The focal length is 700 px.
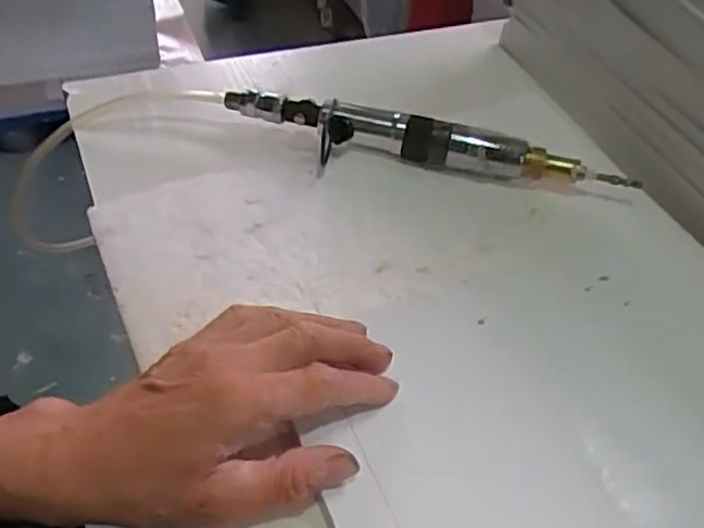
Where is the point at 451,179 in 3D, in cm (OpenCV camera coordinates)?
(7.7, -6.5, 53.5)

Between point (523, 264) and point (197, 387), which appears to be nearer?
point (197, 387)

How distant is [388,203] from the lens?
517 millimetres

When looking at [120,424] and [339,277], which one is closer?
[120,424]

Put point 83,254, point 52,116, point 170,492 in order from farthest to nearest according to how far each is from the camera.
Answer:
point 52,116 > point 83,254 > point 170,492

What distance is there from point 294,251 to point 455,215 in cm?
12.3

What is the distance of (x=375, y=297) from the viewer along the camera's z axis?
44.7cm

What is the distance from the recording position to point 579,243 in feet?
1.601

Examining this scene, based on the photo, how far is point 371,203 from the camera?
0.516 meters

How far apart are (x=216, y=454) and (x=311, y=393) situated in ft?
0.174

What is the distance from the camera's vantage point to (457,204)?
51.7 cm

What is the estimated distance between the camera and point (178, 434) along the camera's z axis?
1.027ft

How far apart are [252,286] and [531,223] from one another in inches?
8.20

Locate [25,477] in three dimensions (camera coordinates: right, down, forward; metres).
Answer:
(-0.148, 0.097, 0.316)

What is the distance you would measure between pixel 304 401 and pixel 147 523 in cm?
8.9

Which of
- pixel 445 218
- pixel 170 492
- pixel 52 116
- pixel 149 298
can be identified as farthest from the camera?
pixel 52 116

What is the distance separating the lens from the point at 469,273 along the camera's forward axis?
1.528ft

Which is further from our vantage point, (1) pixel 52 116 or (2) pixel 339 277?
(1) pixel 52 116

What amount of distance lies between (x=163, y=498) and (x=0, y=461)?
8.1 cm

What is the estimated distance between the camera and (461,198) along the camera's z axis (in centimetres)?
52.2

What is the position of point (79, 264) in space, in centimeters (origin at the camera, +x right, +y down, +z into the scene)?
(-60.6, 0.1, 154.9)

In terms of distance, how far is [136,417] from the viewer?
0.319 meters

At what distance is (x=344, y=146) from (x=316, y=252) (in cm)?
11.5
